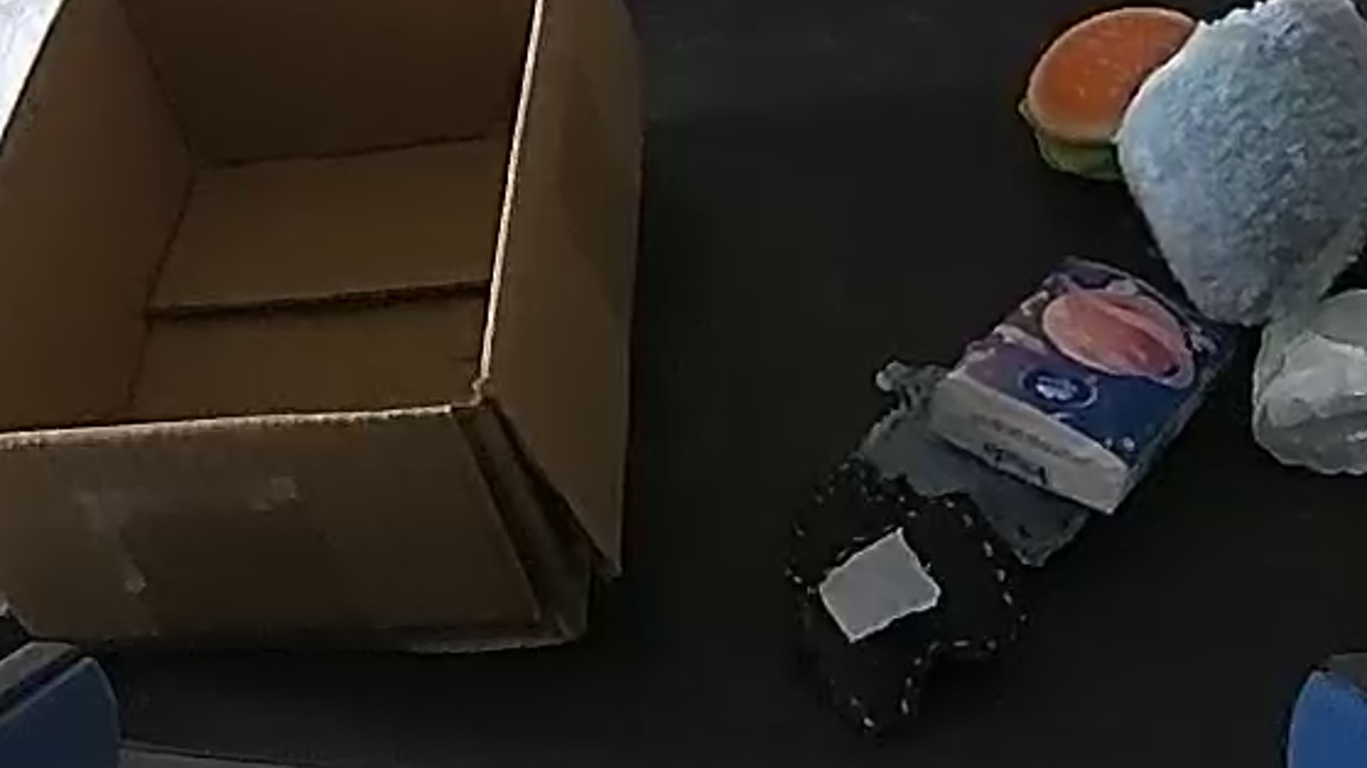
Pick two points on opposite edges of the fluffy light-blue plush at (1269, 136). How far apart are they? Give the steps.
Real size ≈ 6.3 cm
Endpoints: (1207, 22), (1342, 270)
Apparent size = sqrt((1342 - 1207)^2 + (270 - 22)^2) = 282 px
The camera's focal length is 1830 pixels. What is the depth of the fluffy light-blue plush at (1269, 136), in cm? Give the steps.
Depth = focal length * real size / apparent size = 1830 * 6.3 / 282 = 40.9 cm
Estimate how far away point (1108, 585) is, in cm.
40.1
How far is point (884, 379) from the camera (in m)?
0.447
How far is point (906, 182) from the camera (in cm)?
50.1
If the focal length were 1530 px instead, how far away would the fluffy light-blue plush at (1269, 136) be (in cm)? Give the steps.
Depth = focal length * real size / apparent size = 1530 * 6.3 / 282 = 34.2 cm
